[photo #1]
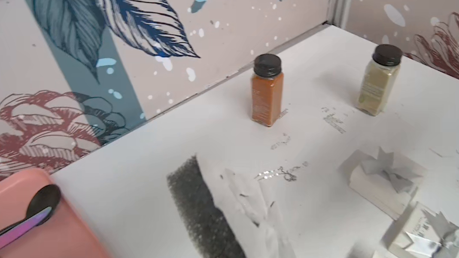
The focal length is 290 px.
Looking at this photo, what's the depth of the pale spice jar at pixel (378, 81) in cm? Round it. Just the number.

47

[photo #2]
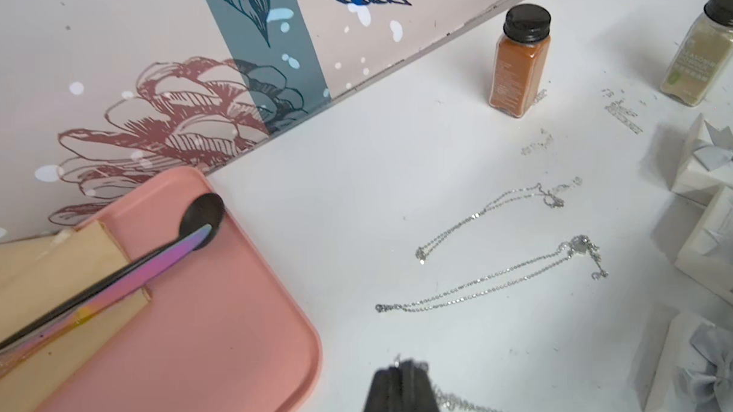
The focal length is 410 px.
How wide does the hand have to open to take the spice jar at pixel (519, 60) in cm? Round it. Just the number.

5

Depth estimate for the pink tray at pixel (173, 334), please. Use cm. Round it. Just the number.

33

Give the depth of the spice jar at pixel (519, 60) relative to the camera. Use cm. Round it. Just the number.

39

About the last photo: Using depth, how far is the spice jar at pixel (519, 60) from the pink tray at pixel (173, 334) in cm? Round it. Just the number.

38

